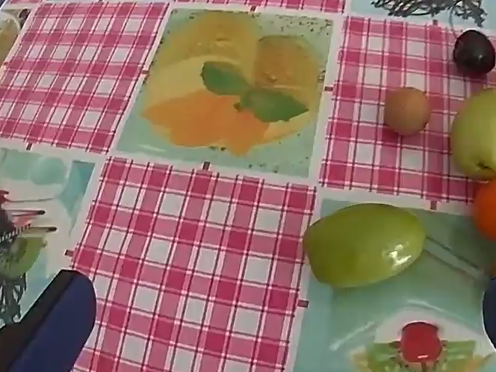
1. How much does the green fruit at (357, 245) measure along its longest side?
5.4 centimeters
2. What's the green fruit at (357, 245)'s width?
3.5 centimeters
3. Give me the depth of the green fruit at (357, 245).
19.3 centimeters
